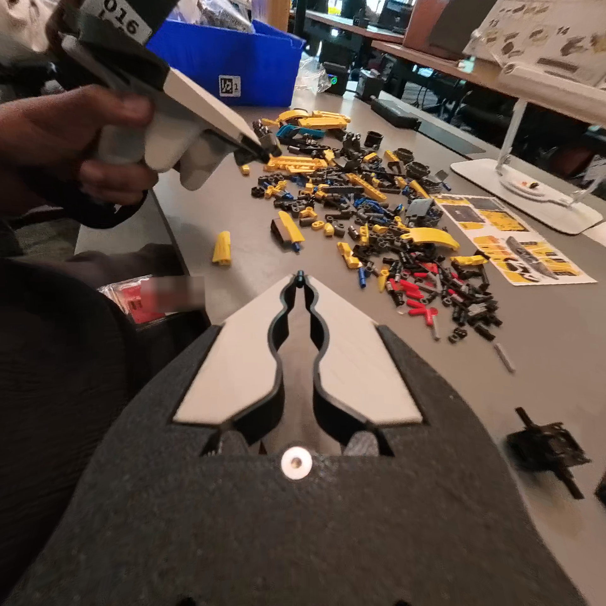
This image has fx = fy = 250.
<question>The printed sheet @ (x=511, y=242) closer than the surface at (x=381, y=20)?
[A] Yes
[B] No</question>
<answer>[A] Yes</answer>
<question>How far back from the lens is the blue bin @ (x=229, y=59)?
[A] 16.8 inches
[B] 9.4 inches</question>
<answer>[A] 16.8 inches</answer>
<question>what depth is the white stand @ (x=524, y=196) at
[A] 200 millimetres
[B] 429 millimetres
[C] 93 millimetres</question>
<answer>[B] 429 millimetres</answer>
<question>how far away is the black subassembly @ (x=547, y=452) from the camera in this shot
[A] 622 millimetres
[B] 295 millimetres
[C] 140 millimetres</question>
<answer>[C] 140 millimetres</answer>
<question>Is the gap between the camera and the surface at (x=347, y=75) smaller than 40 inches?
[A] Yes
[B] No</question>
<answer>[A] Yes</answer>
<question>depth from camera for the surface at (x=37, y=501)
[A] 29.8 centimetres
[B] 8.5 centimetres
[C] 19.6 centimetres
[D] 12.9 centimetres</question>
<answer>[D] 12.9 centimetres</answer>
